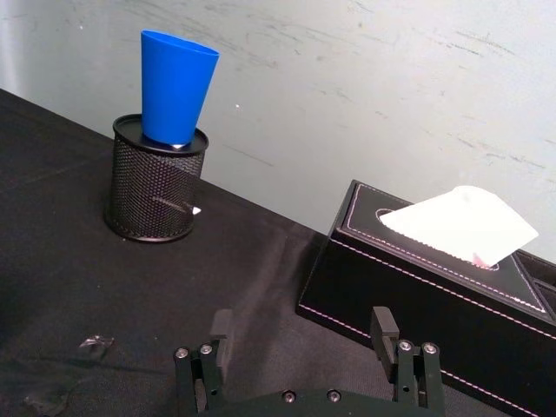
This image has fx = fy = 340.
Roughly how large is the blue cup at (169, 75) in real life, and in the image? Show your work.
Real size ≈ 9.4 cm
Endpoints: (151, 138), (181, 39)
Apparent size = √((181 − 151)² + (138 − 39)²) = 103 px
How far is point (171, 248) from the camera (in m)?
0.33
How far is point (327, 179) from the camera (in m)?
0.69
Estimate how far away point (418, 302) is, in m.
0.26
